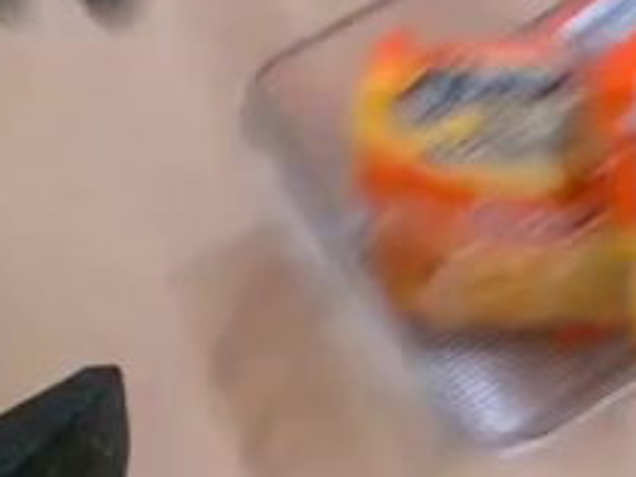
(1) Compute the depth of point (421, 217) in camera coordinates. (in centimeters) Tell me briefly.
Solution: Point (421, 217) lies at roughly 35.3 centimeters from the camera.
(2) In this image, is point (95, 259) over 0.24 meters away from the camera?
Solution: yes
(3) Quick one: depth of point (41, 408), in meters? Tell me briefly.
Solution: The depth of point (41, 408) is 0.095 meters.
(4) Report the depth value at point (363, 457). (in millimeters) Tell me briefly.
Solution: Point (363, 457) lies at roughly 381 millimeters from the camera.
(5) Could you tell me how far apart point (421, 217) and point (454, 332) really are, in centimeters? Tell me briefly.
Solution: The 3D distance between point (421, 217) and point (454, 332) comes to 6.0 centimeters.
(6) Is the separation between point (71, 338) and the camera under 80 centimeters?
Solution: yes
